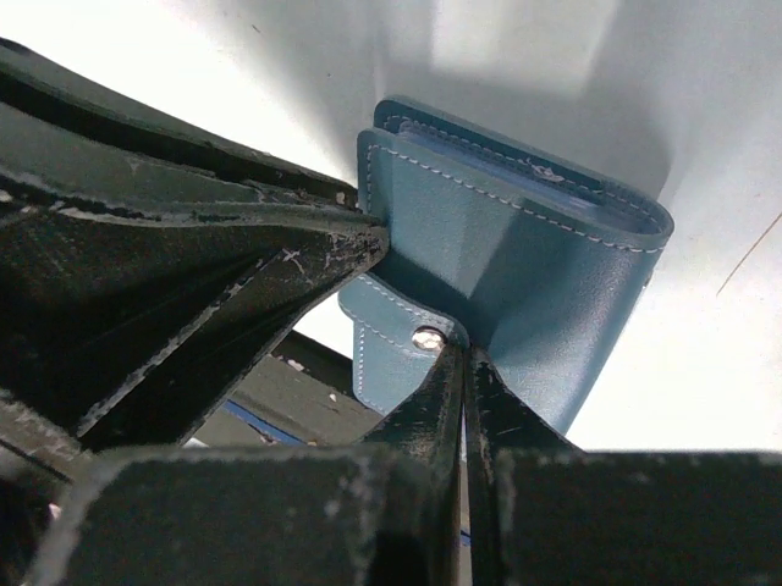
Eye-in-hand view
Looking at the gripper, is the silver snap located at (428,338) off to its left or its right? left
